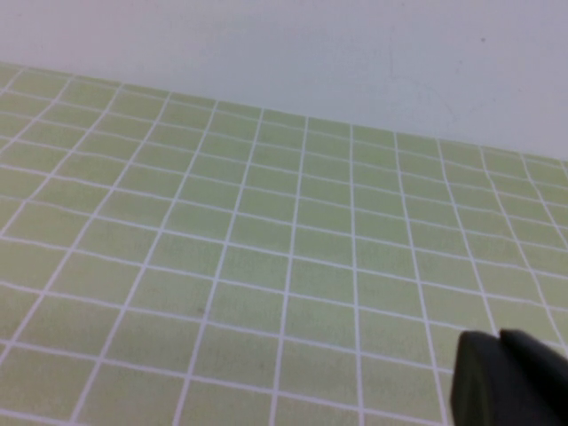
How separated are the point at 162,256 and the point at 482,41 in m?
0.37

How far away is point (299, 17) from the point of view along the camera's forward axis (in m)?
0.51

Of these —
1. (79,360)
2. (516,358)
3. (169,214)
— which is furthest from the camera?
(169,214)

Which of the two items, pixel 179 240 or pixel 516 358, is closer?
pixel 516 358

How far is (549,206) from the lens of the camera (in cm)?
54.2

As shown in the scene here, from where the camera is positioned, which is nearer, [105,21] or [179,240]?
[179,240]

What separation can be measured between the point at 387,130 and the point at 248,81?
16.2 cm

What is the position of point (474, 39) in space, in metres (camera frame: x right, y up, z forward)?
(0.189, 0.171, 0.514)

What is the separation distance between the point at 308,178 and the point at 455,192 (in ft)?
0.50

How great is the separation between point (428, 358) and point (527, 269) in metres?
0.16

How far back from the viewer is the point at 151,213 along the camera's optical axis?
1.298ft

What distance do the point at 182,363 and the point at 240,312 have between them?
53 mm

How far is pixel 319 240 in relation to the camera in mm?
412

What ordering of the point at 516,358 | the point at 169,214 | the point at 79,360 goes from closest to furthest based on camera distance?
the point at 516,358
the point at 79,360
the point at 169,214

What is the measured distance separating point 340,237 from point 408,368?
0.399 feet

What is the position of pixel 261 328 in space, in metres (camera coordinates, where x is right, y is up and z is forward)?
(-0.009, -0.068, 0.331)

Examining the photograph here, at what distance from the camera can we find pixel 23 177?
1.310 feet

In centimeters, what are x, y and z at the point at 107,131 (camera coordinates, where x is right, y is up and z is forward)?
(-14.8, 7.6, 47.0)

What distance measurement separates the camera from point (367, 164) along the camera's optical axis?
0.52 m

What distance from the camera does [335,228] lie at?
1.405ft

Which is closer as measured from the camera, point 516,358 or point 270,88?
point 516,358

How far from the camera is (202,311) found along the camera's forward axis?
331mm

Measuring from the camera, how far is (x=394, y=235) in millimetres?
438
